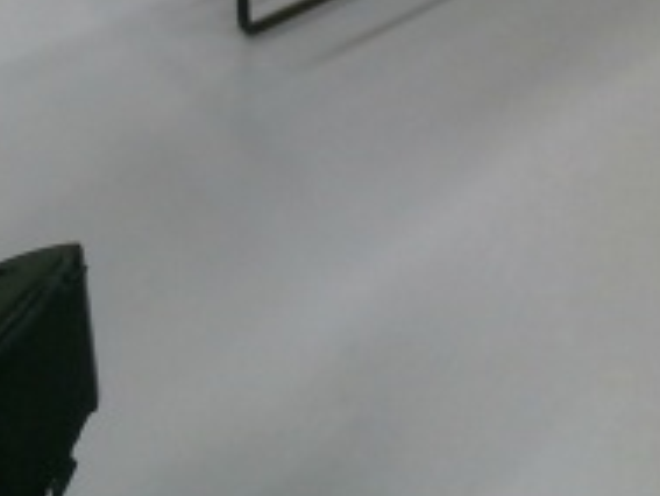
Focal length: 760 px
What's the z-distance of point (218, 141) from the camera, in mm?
About 223 mm.

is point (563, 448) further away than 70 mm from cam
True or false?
true

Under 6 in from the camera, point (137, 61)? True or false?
false

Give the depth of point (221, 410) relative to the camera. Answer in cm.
Around 17 cm.

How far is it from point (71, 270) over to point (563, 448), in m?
It comes to 0.12 m.

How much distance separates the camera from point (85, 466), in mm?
Somewhere near 161 mm.

